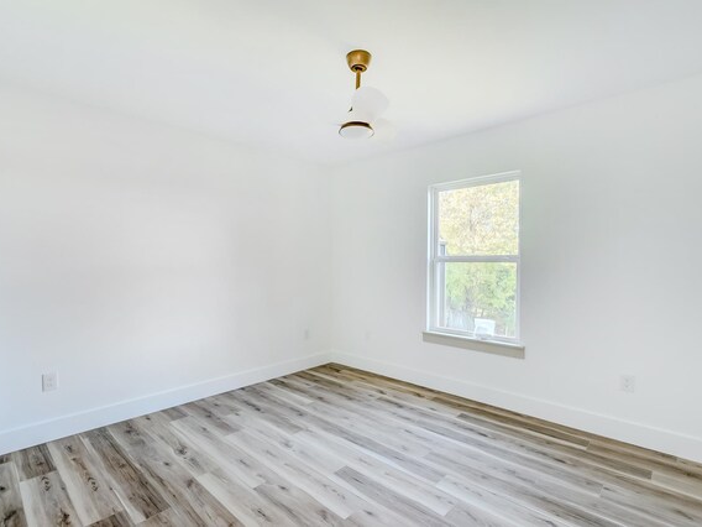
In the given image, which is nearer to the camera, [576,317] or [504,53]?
[504,53]

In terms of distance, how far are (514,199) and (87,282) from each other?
133 inches

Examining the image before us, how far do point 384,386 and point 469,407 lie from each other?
0.85 m

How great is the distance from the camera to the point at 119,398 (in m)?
2.92

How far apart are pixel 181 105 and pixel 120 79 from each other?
0.44 metres

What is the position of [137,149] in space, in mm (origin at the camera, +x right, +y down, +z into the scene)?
(-1674, -897, 3009)

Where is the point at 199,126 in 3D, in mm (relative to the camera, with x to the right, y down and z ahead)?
(-1269, -1144, 3216)

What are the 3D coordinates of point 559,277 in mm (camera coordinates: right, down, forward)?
(1578, 108, 2940)

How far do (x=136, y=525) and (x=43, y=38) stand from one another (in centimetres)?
247

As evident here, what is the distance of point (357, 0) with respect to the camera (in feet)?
5.58

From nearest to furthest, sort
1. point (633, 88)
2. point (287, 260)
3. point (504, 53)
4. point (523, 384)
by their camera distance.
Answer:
point (504, 53)
point (633, 88)
point (523, 384)
point (287, 260)

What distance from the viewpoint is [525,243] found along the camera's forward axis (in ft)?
10.2

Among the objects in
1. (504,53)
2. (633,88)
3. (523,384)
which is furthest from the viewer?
(523,384)

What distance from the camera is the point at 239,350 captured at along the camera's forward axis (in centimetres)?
371

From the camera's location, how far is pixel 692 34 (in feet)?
6.41

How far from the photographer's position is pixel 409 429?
284cm

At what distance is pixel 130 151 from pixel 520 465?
3.50 m

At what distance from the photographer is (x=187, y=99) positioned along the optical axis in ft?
8.81

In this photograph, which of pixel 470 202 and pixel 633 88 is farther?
pixel 470 202

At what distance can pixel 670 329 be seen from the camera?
249cm

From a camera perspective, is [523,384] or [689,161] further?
[523,384]

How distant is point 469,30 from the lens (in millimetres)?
1915

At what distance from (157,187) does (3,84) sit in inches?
42.3
